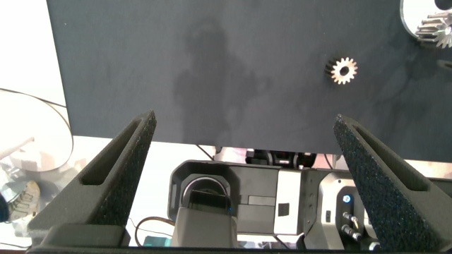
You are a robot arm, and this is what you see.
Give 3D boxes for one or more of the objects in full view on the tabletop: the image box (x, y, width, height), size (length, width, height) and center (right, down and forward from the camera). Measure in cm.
- small metal gear: [325, 57, 32, 28]; [4.1, 3.8, 2.5]; [18.5, -9.2, 37.1] cm

